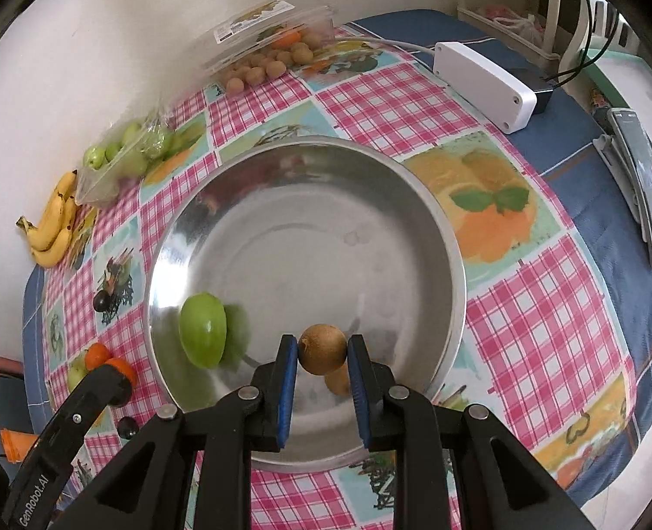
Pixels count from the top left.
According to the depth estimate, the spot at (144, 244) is 0.244 m from the camera.
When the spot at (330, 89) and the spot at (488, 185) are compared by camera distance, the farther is the spot at (330, 89).
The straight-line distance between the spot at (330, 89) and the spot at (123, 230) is 0.297 m.
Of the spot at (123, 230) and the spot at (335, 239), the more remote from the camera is the spot at (123, 230).
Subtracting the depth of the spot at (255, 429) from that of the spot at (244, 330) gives 0.122 m.
